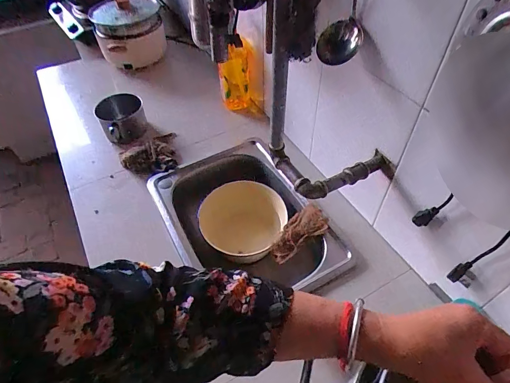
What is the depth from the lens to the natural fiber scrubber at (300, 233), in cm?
79.5
